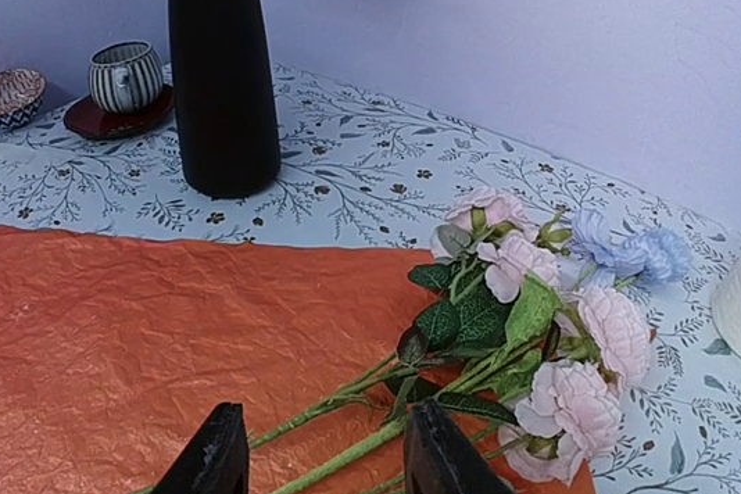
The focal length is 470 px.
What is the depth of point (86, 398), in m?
0.255
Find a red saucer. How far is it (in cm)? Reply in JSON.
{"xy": [88, 120], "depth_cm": 56.1}
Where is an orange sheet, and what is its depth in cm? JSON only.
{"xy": [50, 362], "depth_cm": 27.4}
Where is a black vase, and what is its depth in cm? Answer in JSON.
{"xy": [226, 118], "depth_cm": 39.7}
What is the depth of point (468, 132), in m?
0.556
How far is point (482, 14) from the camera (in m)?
0.501
